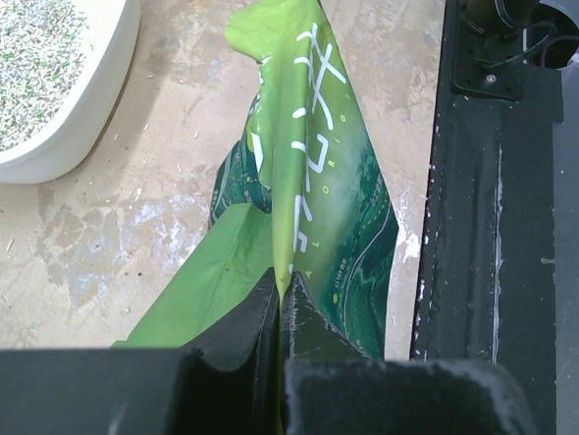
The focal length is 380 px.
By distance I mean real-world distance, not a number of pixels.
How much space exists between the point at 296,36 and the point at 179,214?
0.663 feet

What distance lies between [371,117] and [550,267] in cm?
20.6

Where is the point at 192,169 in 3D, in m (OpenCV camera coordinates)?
(-0.087, -0.043, 0.349)

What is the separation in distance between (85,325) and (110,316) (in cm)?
1.9

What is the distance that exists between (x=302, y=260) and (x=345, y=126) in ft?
0.247

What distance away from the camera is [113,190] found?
341 mm

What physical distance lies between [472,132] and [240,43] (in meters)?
0.259

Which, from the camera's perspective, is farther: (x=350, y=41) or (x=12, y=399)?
(x=350, y=41)

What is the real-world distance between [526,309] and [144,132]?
0.367 meters

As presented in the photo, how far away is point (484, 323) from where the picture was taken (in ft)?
0.978

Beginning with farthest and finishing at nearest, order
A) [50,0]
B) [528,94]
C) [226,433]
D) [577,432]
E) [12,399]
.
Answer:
[50,0], [528,94], [577,432], [226,433], [12,399]

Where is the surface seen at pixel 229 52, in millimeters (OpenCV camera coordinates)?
(-62, -170, 394)

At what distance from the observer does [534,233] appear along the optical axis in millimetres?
322

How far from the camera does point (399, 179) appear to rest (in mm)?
348

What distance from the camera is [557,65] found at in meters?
0.384

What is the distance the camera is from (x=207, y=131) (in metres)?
0.362

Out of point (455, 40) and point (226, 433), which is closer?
point (226, 433)

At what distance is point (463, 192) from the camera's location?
338mm

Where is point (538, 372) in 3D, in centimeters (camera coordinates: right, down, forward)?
(19.1, 11.9, 28.4)

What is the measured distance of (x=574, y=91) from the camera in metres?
0.371

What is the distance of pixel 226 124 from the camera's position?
14.38 inches

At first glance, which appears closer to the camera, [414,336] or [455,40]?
[414,336]

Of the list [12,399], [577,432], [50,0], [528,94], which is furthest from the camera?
[50,0]
